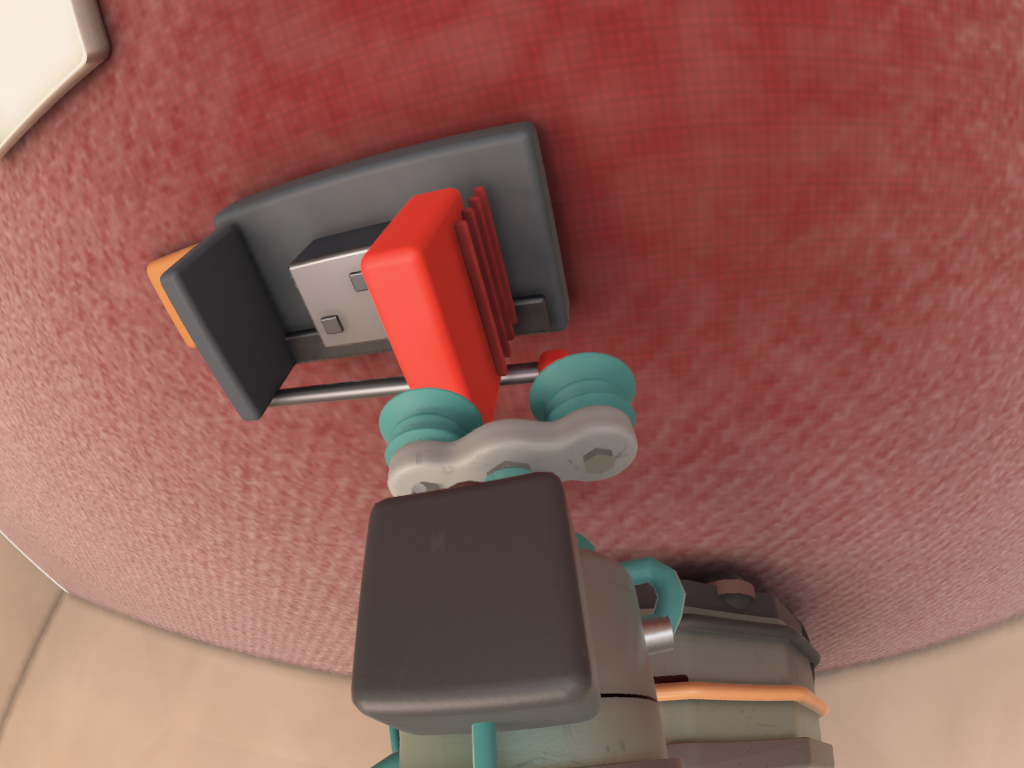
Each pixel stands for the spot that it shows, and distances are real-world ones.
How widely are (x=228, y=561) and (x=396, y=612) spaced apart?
83.2 centimetres

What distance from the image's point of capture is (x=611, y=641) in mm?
80

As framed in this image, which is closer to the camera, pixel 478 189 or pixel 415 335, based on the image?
pixel 415 335

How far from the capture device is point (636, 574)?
0.342 ft

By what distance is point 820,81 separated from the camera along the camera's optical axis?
220 millimetres

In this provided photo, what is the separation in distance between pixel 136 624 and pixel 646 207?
1885 mm

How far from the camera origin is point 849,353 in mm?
337

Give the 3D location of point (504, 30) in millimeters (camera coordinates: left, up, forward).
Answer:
(4, 194, 232)

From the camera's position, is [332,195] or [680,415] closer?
[332,195]

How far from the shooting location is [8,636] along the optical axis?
1057 millimetres

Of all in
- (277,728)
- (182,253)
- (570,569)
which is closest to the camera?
(570,569)

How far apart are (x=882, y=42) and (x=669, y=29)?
135 mm

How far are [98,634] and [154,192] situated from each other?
71.38 inches

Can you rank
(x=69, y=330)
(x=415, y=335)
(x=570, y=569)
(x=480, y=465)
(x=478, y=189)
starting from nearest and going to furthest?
(x=570, y=569) < (x=480, y=465) < (x=415, y=335) < (x=478, y=189) < (x=69, y=330)

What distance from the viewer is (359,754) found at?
89.5 centimetres

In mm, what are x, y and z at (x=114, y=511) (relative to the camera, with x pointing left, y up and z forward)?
(710, -228, 692)

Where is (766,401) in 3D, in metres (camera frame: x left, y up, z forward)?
(-0.207, -0.014, 0.377)

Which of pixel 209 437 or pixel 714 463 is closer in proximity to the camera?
pixel 714 463

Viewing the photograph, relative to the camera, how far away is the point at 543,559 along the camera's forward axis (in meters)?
0.065

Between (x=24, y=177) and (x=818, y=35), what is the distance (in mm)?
649

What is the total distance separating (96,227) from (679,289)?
49.0 centimetres

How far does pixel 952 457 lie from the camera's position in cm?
39.3

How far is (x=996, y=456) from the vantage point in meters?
0.385
